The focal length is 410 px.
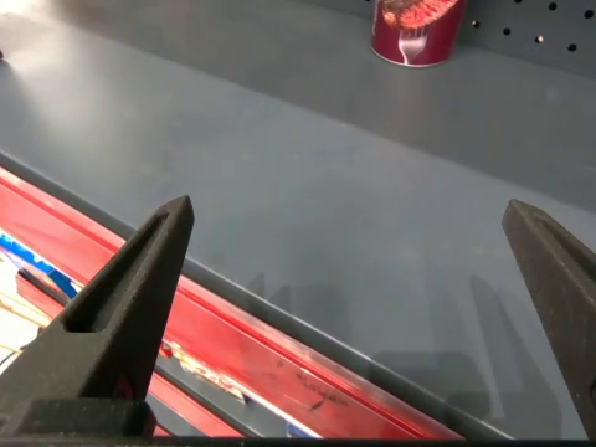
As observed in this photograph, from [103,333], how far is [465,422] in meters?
0.123

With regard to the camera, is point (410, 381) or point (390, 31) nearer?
point (410, 381)

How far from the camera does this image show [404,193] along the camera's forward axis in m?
0.218

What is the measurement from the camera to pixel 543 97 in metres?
0.268

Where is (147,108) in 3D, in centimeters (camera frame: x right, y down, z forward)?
(-10.0, -7.7, 27.7)

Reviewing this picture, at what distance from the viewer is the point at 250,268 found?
192mm

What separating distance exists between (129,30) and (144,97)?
0.349 ft

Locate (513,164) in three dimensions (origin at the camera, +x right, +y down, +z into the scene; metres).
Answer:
(0.126, -0.035, 0.230)

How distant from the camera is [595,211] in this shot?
0.205 meters

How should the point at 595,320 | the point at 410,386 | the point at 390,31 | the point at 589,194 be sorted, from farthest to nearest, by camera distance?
1. the point at 390,31
2. the point at 589,194
3. the point at 410,386
4. the point at 595,320

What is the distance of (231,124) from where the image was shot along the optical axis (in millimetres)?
262

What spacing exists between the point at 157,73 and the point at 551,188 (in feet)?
0.902

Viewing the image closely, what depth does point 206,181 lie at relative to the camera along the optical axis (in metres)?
0.231

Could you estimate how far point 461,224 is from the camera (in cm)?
20.2

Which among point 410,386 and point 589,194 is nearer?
point 410,386

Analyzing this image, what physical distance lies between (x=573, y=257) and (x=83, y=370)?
0.106m

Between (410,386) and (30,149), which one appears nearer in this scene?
(410,386)

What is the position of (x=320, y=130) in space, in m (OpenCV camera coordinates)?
(0.015, -0.058, 0.254)

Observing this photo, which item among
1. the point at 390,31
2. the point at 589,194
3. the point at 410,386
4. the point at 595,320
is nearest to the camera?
the point at 595,320

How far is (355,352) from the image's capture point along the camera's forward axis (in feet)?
0.525

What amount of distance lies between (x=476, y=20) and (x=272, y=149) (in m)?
0.212

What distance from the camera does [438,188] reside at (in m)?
0.219

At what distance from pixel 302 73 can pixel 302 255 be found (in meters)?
0.160
